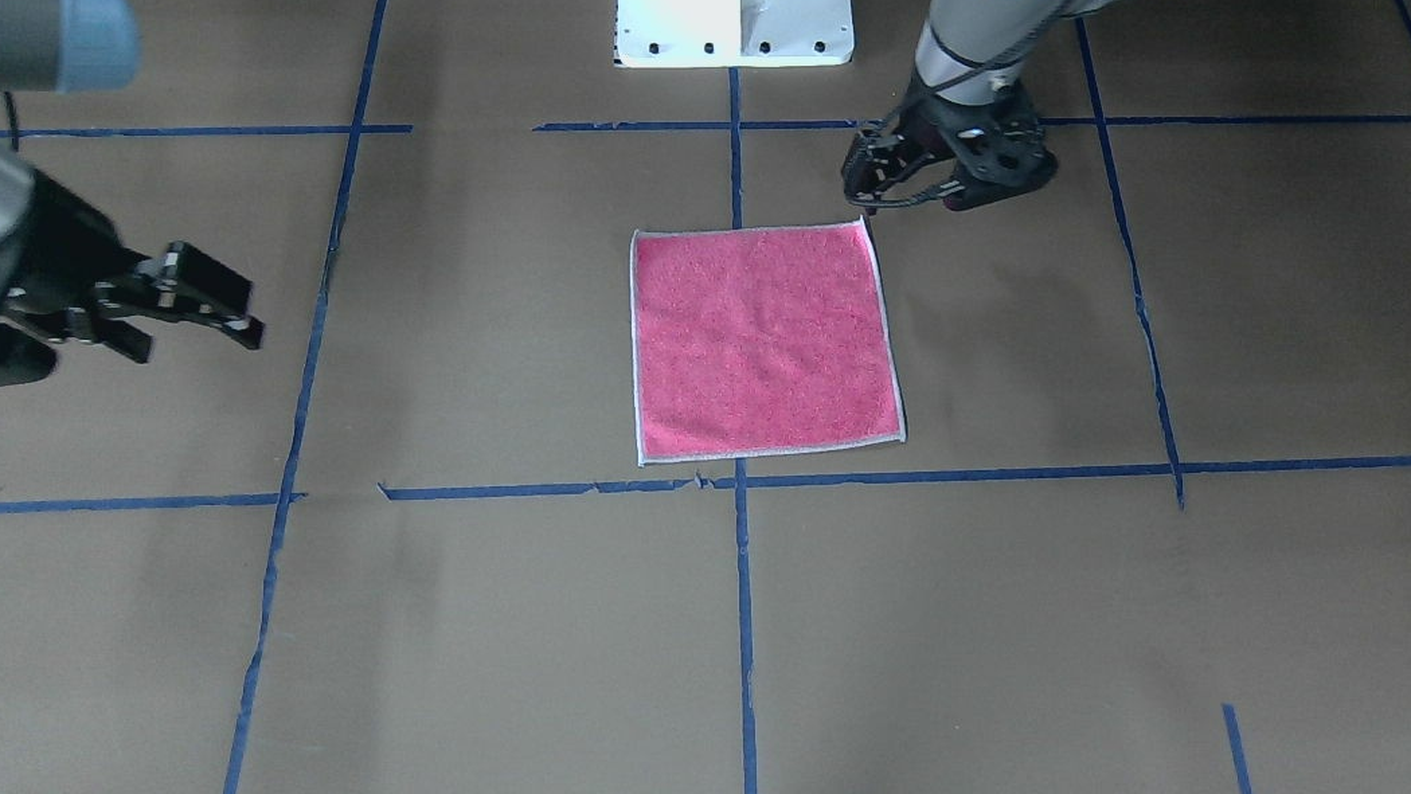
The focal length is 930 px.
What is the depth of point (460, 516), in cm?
81.1
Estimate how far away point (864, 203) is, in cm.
96.2
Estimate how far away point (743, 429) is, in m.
0.848
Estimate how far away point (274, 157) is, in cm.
95.6
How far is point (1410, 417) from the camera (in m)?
0.889
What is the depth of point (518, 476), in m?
0.825
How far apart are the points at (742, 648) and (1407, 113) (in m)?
0.946
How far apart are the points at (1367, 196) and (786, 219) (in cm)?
62.7
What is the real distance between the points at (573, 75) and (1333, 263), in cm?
83.1
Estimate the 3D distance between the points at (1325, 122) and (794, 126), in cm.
59.1
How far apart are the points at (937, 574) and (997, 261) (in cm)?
32.7
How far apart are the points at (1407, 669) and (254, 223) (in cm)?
114.1
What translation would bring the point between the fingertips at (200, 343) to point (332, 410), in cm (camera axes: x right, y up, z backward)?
0.9, -5.6, -17.1
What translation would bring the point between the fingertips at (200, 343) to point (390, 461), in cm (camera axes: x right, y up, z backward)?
6.9, -10.1, -15.4
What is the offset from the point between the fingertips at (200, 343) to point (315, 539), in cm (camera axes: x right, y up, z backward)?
2.0, -16.4, -12.0
